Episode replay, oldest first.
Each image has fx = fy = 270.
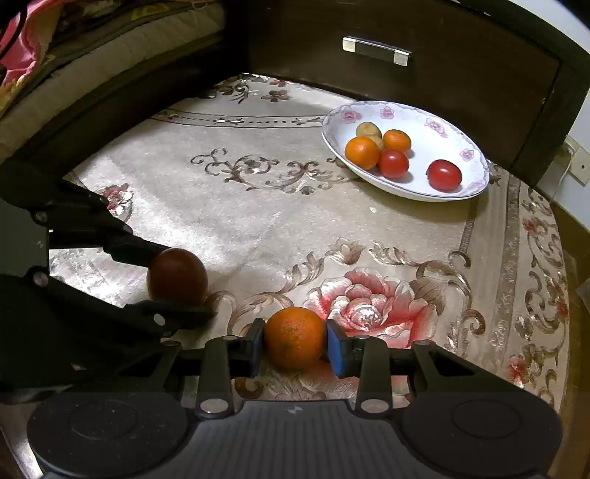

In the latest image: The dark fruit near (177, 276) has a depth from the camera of 0.143 m.
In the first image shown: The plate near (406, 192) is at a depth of 0.195 m.
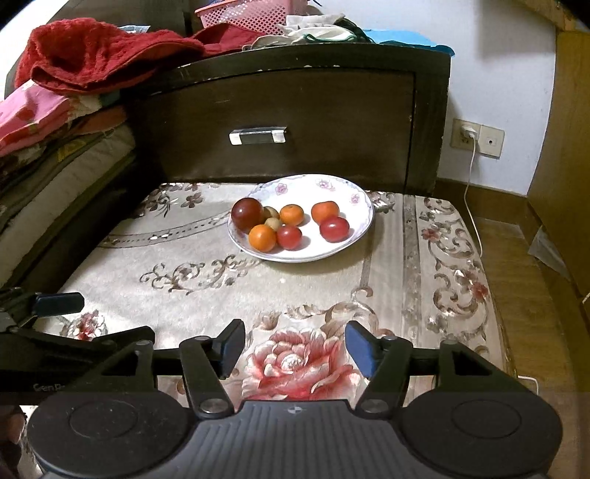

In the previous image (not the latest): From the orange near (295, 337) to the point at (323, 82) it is 0.380 m.
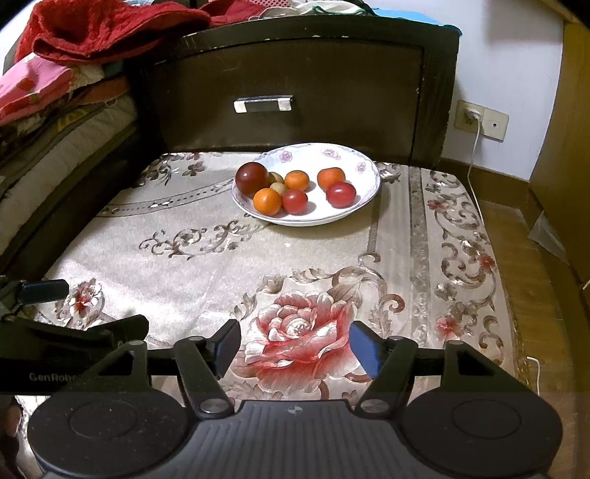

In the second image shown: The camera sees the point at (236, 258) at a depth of 0.329 m.
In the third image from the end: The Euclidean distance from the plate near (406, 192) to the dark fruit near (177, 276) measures 0.171 m.
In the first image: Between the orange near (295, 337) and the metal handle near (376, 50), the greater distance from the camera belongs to the metal handle.
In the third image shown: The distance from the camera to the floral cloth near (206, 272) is 0.272 m.
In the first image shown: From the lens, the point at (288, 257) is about 0.198 m away.
